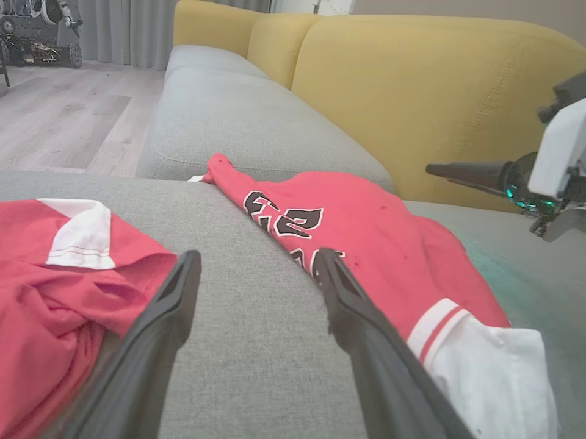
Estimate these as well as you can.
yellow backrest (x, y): (415, 91)
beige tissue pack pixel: beige tissue pack not found
